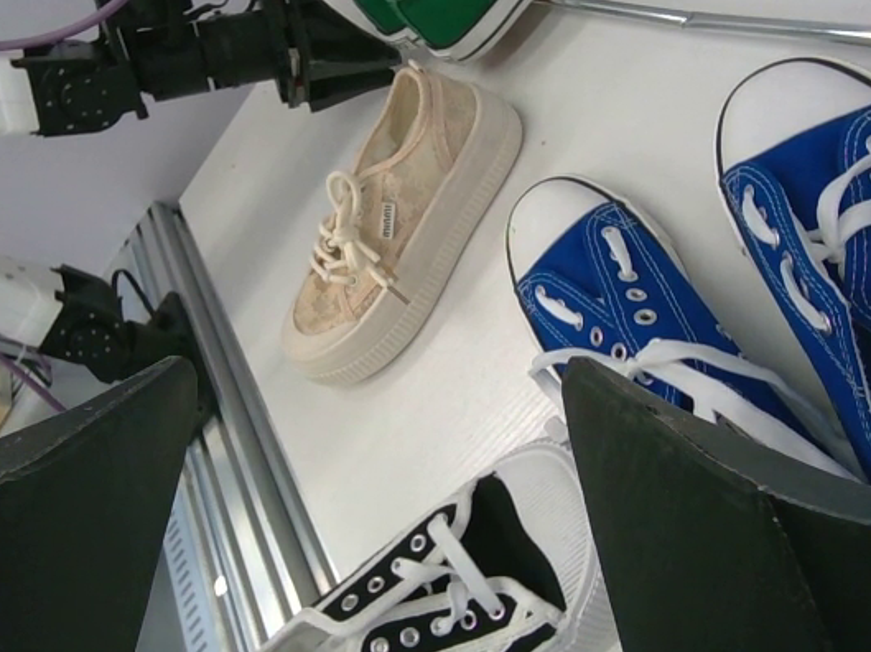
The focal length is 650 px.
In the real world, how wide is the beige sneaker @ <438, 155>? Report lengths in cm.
9.9
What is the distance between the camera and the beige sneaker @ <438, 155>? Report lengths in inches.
16.9
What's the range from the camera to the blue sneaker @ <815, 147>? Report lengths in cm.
28.0
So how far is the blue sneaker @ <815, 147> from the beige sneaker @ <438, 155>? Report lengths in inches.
8.5
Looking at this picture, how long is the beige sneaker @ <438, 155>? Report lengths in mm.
236
